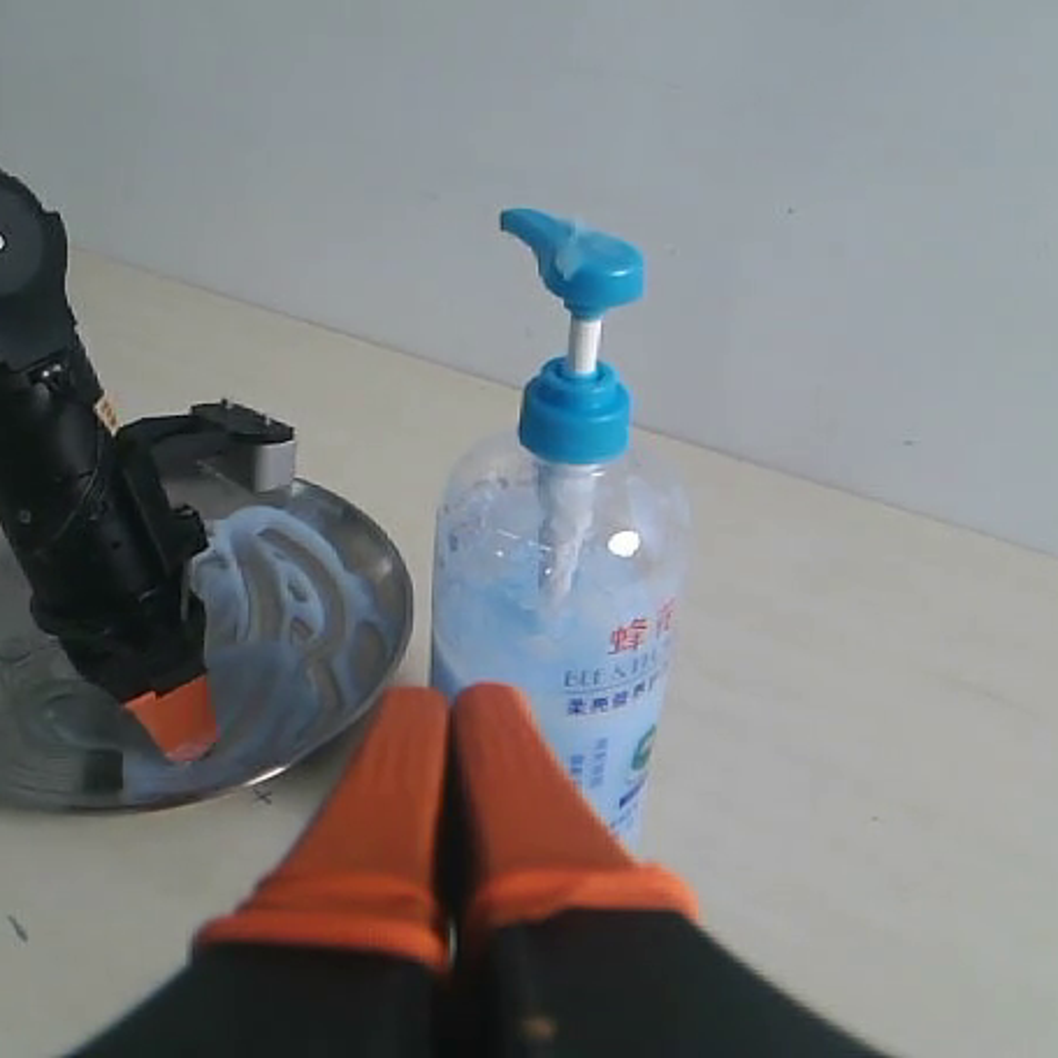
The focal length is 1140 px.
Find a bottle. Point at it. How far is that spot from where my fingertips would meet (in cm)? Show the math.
Where the fingertips would meet: pixel (449, 778), depth ≈ 12.0 cm
Bottle: pixel (569, 618), depth ≈ 37.1 cm
Ahead = object depth − fingertip depth = 37.1 − 12.0 = 25.1 cm
Right of the fingertips ≈ 4.2 cm
Down from the fingertips ≈ 1.9 cm
Total distance = √(ahead² + right² + down²) = √(25.1² + 4.2² + 1.9²) = 25.5 cm
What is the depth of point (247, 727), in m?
0.532
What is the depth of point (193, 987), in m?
0.068
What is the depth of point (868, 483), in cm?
70.7
